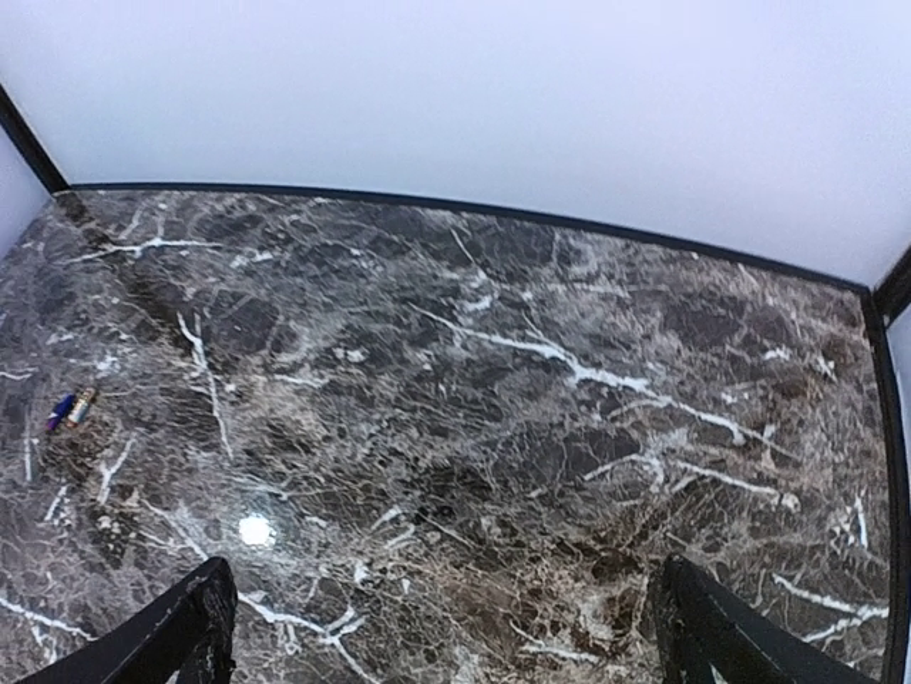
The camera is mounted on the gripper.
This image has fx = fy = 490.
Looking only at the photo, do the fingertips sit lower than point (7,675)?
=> no
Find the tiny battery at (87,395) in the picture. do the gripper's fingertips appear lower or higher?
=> lower
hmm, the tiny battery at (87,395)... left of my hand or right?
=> left
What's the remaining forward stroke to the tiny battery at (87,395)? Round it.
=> 26 centimeters
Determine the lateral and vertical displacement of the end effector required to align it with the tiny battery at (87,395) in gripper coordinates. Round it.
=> left 34 centimeters; down 12 centimeters
